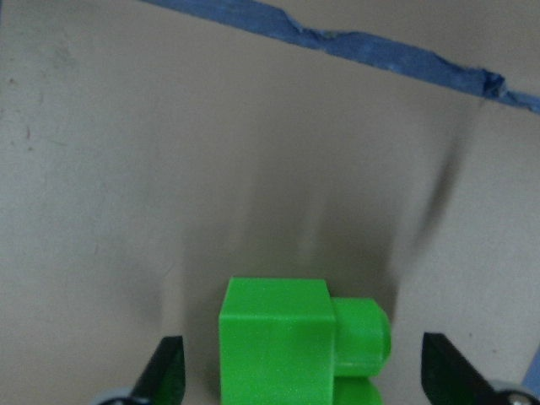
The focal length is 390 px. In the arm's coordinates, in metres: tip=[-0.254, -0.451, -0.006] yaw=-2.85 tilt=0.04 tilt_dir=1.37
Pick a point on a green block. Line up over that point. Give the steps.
Green block: at (291, 337)
Going straight down, the gripper lands at: (300, 343)
Error right in the picture ≈ -0.005 m
Error up in the picture ≈ 0.019 m
Picture right, in the arm's axes = (cos(yaw), sin(yaw)) = (cos(-2.85), sin(-2.85)) = (-0.958, -0.287)
Picture up, in the arm's axes = (-sin(yaw), cos(yaw)) = (0.287, -0.958)
Move = error right × picture right + error up × picture up = -0.005 × (-0.958, -0.287) + 0.019 × (0.287, -0.958) = (0.010, -0.017) m
New position = tip + move = (-0.254, -0.451) + (0.010, -0.017) = (-0.244, -0.468) m
Distance to move = √(0.010² + (-0.017)²) = 0.01972 m
Lined up to begin with (within 0.02 m)? 0.01972 < 0.02, so yes
